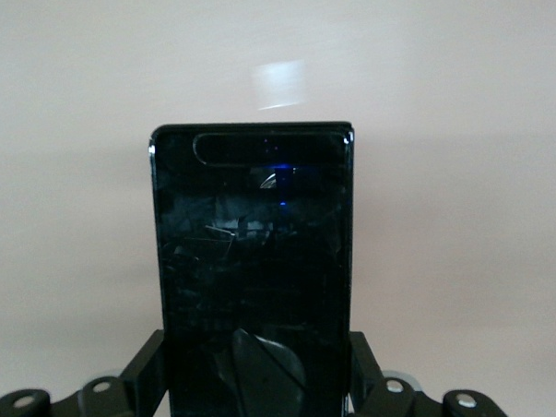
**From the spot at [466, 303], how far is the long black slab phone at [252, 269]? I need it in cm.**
26.1 cm

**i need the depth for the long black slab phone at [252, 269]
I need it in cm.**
12.9 cm

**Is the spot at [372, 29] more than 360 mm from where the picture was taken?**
Nope

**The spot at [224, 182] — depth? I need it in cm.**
12.4 cm

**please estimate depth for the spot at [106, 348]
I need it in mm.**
322 mm

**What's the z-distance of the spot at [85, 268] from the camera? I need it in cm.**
30.0 cm

